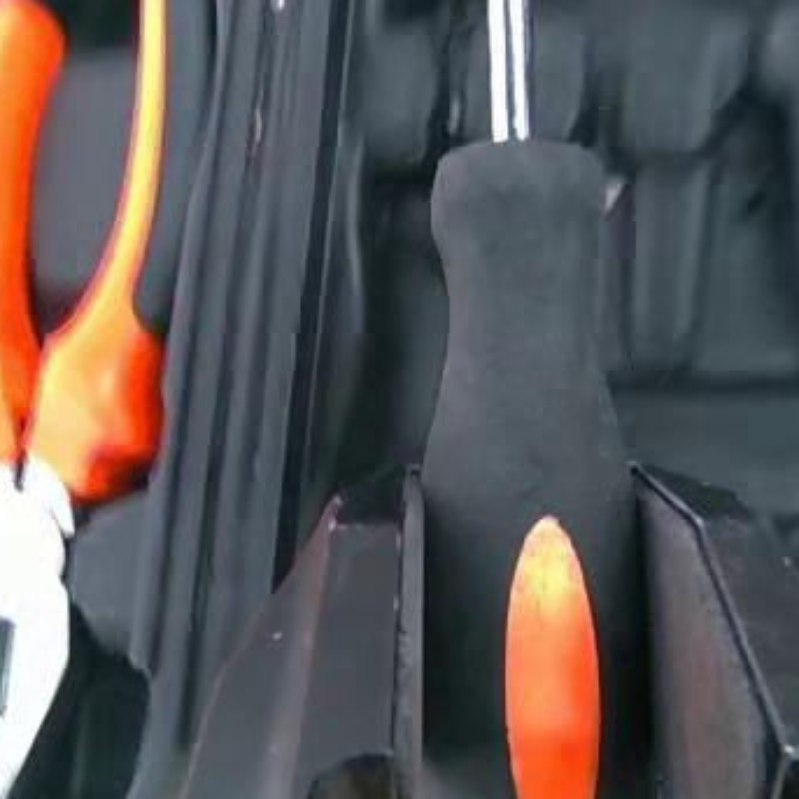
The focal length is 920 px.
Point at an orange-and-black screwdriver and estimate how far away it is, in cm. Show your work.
Pixel: (532, 681)
Opposite edges: (432, 434), (618, 435)
Size in pixels = √((618 − 432)² + (435 − 434)²) = 186 px
Actual size ≈ 1.7 cm
Distance from the camera = focal length × actual size ÷ size in pixels = 920 × 1.7 ÷ 186 = 8.4 cm
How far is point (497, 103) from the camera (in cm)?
9.3
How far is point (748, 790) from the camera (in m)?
0.06
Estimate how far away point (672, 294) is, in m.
0.12
